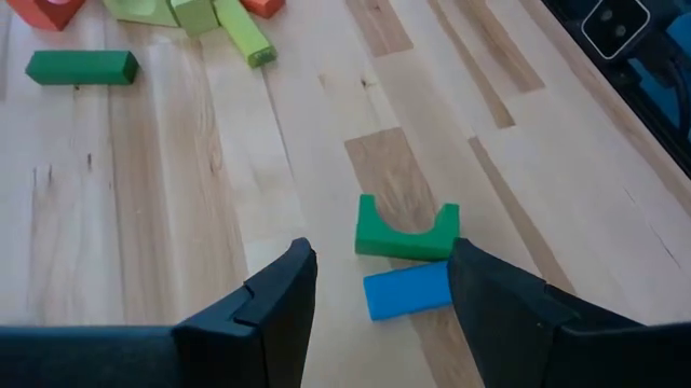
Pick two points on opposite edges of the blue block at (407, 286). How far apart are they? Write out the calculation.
Actual size ≈ 2.5 cm
Opposite edges: (404, 269), (412, 312)
Size in the image = √((412 − 404)² + (312 − 269)²) = 44 px
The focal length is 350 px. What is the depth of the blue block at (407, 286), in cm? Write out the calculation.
Distance = focal length × actual size ÷ size in the image = 350 × 2.5 ÷ 44 = 19.9 cm
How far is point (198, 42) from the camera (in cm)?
30.3
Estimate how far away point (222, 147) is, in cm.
25.9
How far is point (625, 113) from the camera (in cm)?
27.8
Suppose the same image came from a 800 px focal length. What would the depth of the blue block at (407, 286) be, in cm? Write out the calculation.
Distance = focal length × actual size ÷ size in the image = 800 × 2.5 ÷ 44 = 45.5 cm
